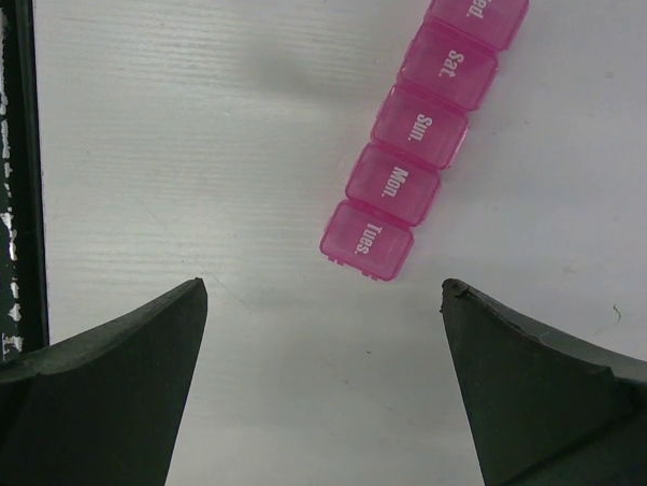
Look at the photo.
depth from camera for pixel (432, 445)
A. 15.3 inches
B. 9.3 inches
B
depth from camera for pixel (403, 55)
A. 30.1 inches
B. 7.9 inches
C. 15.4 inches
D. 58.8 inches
B
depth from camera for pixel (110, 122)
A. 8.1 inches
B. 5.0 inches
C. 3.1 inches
A
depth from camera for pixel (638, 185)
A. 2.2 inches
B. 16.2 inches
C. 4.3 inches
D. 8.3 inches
D
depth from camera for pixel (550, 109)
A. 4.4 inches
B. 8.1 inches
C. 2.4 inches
B
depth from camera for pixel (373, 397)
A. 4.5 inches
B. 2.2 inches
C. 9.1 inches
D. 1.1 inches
C
